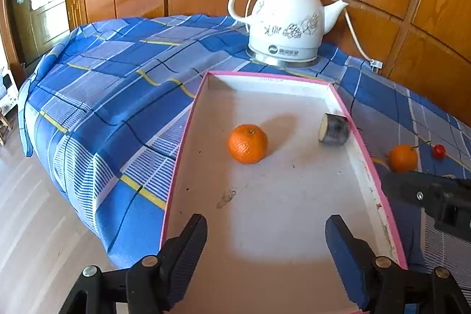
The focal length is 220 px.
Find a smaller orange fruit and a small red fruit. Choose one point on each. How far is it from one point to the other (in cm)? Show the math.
Smaller orange fruit: pixel (248, 140), depth ≈ 19.8 cm
Small red fruit: pixel (438, 151), depth ≈ 28.5 cm
Offset across the image ≈ 30.7 cm
Depth offset = 28.5 - 19.8 = 8.7 cm
Distance = √(offset across the image² + depth offset²) = √(30.7² + 8.7²) = 31.9 cm
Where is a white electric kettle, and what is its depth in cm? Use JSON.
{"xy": [288, 22], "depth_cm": 32.5}
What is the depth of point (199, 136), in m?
0.234
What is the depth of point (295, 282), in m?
0.150
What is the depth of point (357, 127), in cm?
27.5
